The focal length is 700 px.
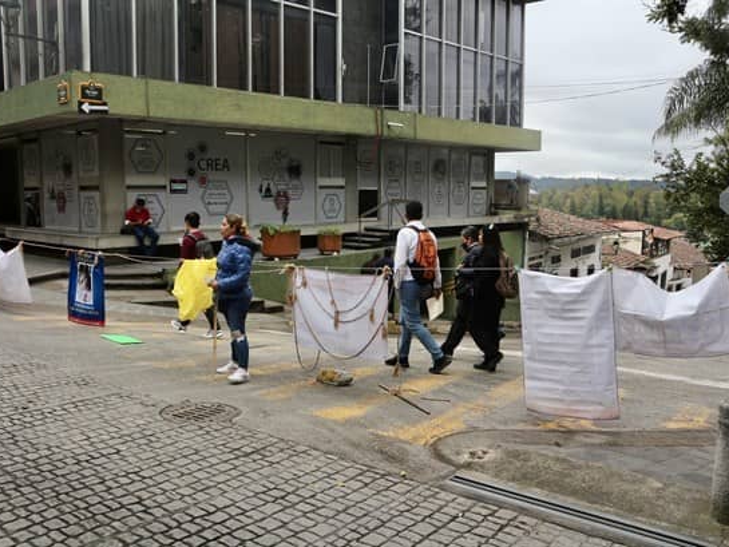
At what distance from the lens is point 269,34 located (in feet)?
60.5

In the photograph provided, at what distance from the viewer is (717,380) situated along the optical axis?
877 cm

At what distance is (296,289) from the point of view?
7.74m

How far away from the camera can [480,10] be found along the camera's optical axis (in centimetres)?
2609

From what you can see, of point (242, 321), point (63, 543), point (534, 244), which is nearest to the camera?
point (63, 543)

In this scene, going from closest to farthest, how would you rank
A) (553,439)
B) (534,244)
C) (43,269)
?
1. (553,439)
2. (43,269)
3. (534,244)

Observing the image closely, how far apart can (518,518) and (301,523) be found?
137 centimetres

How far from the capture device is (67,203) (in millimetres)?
17325

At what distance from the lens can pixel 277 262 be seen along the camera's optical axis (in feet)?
52.1

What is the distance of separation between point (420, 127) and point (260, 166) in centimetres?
612

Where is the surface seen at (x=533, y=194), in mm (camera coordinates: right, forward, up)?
(7559, 31627, 3542)

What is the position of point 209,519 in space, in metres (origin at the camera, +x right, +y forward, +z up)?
(-0.96, 4.31, -1.52)

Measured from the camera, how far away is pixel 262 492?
4709 millimetres

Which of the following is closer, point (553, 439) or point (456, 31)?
point (553, 439)

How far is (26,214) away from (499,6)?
18759 mm

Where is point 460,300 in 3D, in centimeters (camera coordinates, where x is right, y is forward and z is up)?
(114, 831, -32)

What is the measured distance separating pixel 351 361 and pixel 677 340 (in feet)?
12.4

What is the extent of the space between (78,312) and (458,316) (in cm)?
560

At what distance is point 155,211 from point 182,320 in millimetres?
8748

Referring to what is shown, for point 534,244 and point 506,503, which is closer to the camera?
point 506,503

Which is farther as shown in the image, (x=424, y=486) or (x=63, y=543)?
(x=424, y=486)

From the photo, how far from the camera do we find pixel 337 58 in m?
20.5

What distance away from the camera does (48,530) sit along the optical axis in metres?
4.07
